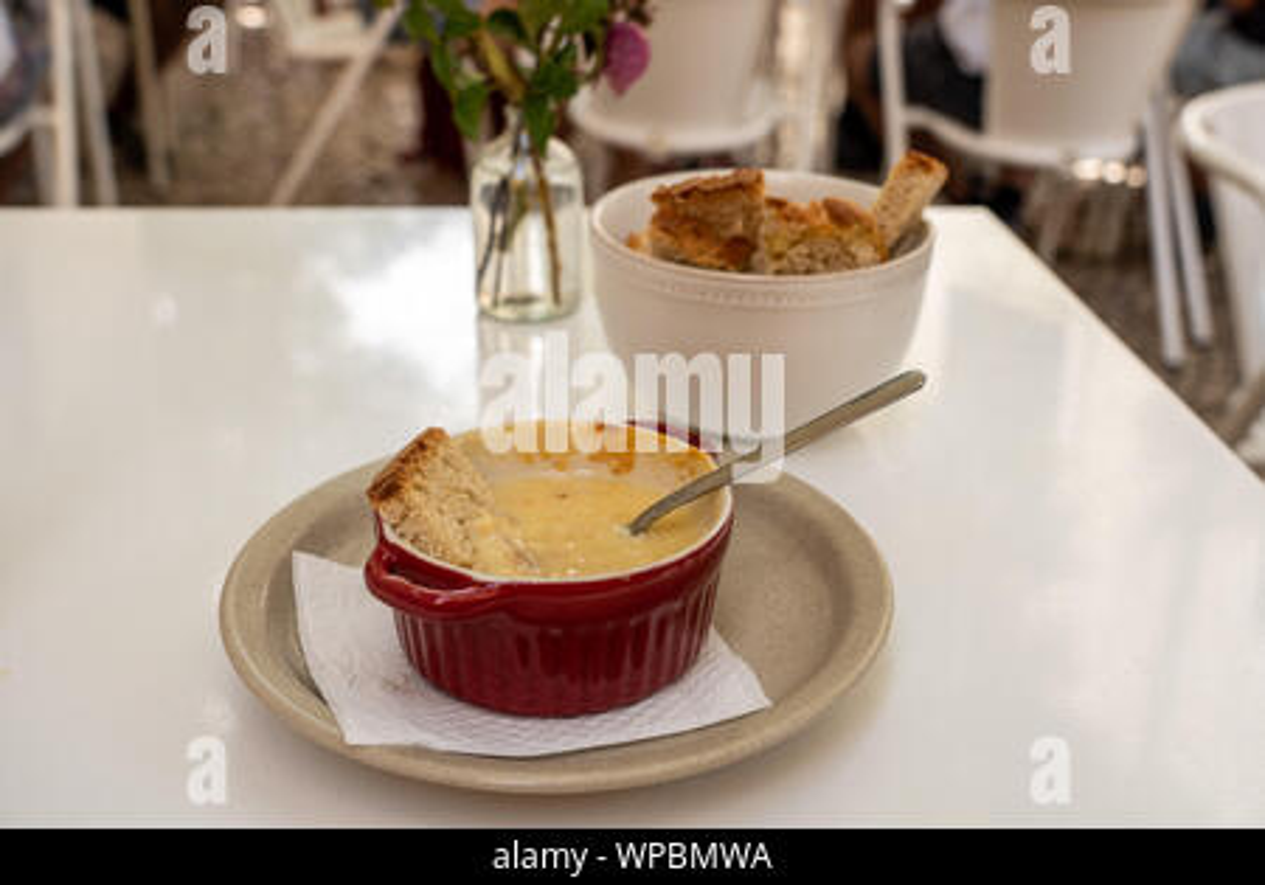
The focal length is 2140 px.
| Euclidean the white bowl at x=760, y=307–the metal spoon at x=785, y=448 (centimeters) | 13 |
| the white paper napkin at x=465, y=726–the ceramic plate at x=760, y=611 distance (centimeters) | 12 |
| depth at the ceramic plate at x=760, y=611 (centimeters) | 71 |
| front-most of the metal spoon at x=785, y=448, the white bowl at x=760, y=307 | metal spoon |
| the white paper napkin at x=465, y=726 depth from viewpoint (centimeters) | 64 |
